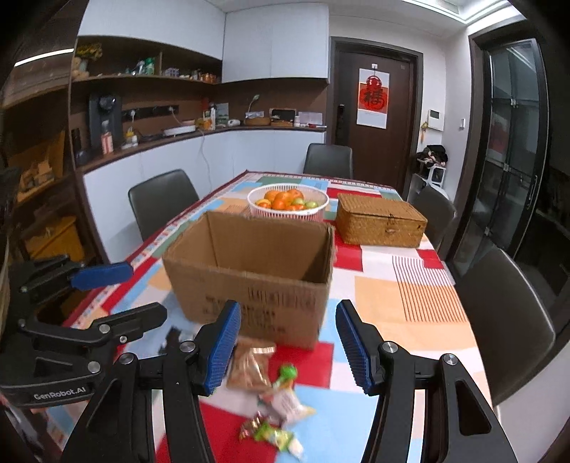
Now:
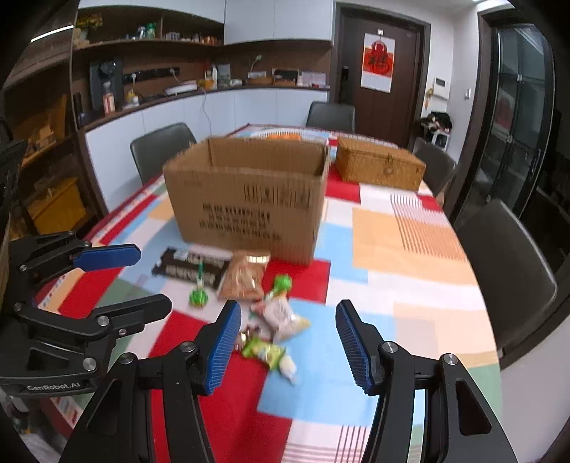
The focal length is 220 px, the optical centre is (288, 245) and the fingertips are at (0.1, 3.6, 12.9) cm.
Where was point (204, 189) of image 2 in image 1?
[206, 284]
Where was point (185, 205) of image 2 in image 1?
[187, 292]
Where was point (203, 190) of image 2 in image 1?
[206, 285]
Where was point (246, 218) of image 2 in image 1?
[251, 313]
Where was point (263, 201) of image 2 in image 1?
[268, 302]
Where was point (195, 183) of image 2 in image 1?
[197, 278]
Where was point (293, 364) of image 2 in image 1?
[301, 446]
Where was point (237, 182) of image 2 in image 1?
[240, 284]
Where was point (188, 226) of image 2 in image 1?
[191, 310]
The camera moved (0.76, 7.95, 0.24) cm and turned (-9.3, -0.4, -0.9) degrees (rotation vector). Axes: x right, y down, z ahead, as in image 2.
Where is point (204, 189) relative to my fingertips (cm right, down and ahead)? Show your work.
Same point in image 1: (206, 284)
Lens distortion: too large to triangulate
Depth by eye ≈ 27.1 cm
Right of the camera ≈ -11.2 cm
Down from the camera ≈ -7.5 cm
From the fingertips = (right, down, depth) - fingertips = (-11.2, -7.5, 27.1) - (0.1, 3.6, 12.9) = (-11.3, -11.1, 14.2) cm
Would closing now pinch that exact spot? no
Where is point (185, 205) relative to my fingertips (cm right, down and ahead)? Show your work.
Same point in image 1: (187, 292)
Lens distortion: too large to triangulate
Depth by eye ≈ 30.0 cm
Right of the camera ≈ -15.3 cm
Down from the camera ≈ -6.0 cm
From the fingertips = (right, down, depth) - fingertips = (-15.3, -6.0, 30.0) - (0.1, 3.6, 12.9) = (-15.4, -9.6, 17.1) cm
Would closing now pinch that exact spot? no
